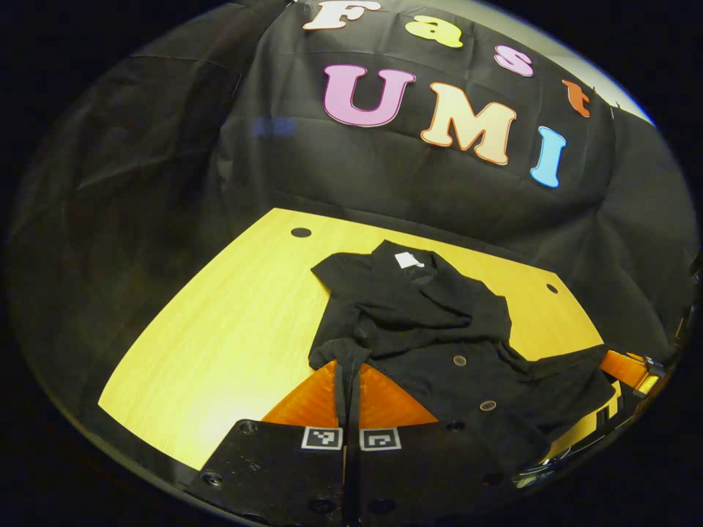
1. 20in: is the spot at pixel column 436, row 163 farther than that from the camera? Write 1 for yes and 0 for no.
1
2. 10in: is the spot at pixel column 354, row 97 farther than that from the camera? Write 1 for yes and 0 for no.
1
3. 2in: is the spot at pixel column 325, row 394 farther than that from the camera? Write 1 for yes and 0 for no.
1
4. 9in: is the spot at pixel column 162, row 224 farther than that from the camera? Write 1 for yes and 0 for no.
1
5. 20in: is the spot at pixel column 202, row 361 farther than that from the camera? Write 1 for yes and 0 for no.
0
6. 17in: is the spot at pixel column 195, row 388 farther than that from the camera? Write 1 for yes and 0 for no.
0
